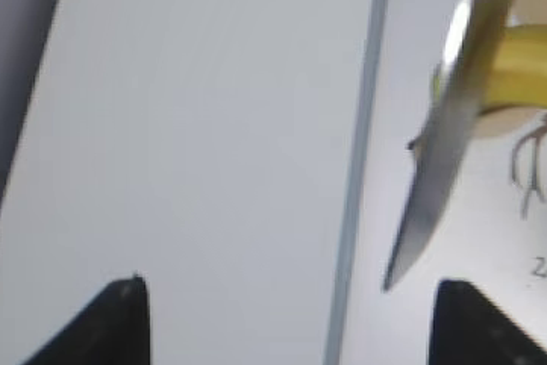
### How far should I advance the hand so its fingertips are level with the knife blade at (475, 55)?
20.6 cm.

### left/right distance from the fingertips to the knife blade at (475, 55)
Right by 8.1 cm.

